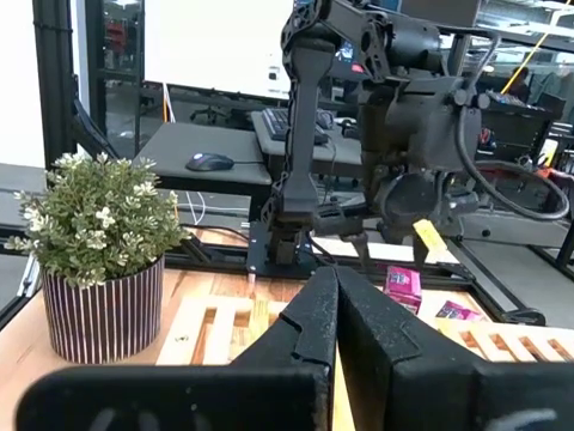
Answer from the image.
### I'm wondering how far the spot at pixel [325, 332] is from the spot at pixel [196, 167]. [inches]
38.9

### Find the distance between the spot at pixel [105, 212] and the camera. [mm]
401

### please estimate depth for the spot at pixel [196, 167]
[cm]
101.6

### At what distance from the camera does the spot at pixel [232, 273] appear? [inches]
27.0

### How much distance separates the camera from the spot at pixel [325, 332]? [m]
0.067

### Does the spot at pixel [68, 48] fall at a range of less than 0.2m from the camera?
no

